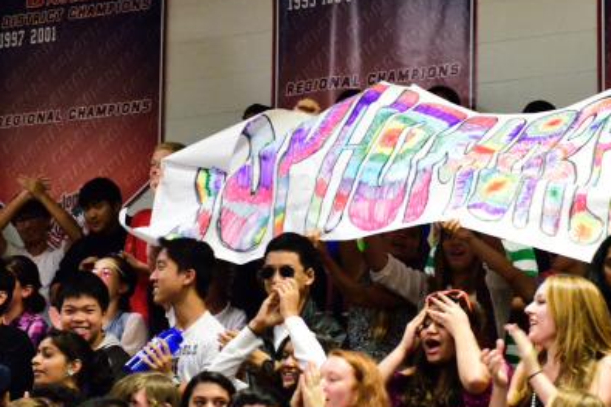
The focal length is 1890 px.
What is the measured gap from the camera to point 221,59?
12.1 m

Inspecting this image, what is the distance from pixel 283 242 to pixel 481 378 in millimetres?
1757

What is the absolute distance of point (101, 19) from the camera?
41.1ft

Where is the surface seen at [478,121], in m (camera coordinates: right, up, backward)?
(0.83, 0.39, -8.97)

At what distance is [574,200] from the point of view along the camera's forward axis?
8072 millimetres

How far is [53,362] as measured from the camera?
25.6ft

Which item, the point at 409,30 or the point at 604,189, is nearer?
the point at 604,189

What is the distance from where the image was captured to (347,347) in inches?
333

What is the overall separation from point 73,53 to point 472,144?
15.0 ft

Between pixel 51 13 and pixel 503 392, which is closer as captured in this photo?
pixel 503 392

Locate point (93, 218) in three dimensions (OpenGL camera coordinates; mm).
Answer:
(-1211, -89, -10804)

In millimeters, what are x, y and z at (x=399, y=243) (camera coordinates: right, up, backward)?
(460, -196, -9177)

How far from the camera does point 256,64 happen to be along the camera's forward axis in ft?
39.2

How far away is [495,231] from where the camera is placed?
26.6 ft

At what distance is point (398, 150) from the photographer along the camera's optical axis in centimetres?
891

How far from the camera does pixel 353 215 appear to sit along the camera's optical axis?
8.74m

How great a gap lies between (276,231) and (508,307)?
118 cm

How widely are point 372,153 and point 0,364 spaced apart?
6.76ft

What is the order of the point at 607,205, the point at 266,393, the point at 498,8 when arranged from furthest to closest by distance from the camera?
the point at 498,8
the point at 607,205
the point at 266,393

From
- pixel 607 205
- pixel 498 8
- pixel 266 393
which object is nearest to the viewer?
pixel 266 393

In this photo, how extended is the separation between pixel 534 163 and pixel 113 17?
15.8ft

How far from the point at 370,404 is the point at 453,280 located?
2.02 m

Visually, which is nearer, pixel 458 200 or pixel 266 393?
pixel 266 393
